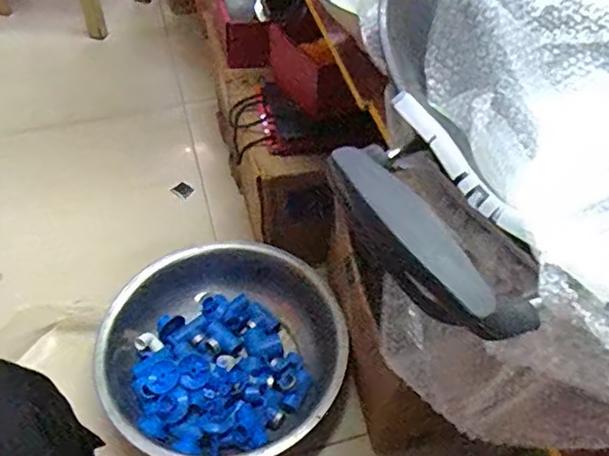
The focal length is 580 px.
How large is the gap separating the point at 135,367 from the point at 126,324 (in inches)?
2.87

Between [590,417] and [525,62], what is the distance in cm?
24.7

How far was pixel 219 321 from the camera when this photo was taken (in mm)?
916

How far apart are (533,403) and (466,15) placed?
0.24 m

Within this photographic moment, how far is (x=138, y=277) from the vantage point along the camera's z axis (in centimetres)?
91.1

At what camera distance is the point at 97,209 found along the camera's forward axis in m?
1.33

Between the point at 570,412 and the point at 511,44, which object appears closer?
the point at 570,412

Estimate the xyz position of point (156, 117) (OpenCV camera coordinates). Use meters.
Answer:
(-0.337, -0.253, 1.338)

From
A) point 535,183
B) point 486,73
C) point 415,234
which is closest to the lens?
point 415,234

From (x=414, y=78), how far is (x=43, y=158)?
3.950ft

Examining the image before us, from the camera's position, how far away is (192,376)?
32.62 inches

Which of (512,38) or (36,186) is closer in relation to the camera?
(512,38)

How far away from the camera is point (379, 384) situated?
0.84m

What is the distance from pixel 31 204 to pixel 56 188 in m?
0.06

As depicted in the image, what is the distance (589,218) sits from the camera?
0.42 m

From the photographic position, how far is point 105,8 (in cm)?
149.3

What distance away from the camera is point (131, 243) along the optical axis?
139.2cm

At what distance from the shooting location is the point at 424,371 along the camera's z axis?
33.7 cm

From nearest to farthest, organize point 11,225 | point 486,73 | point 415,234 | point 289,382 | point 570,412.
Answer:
1. point 415,234
2. point 570,412
3. point 486,73
4. point 289,382
5. point 11,225

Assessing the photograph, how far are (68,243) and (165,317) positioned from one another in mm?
525

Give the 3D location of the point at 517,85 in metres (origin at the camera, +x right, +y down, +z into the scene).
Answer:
(0.143, -0.095, 0.385)

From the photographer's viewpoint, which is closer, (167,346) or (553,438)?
(553,438)

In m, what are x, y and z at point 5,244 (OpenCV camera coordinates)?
(-0.634, 0.037, 1.243)
